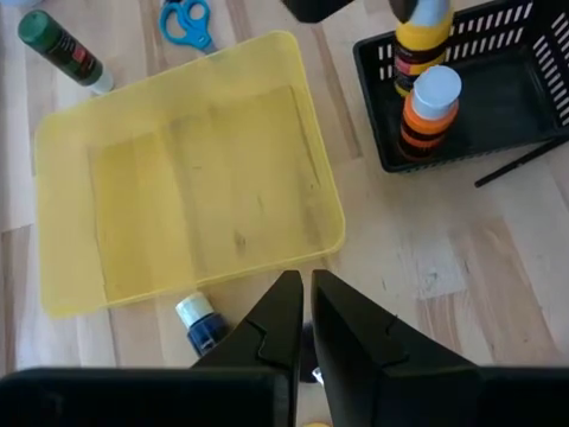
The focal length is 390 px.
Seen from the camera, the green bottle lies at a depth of 33.5 cm.
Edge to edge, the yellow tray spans 18.8 cm.
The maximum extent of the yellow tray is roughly 26.4 cm.
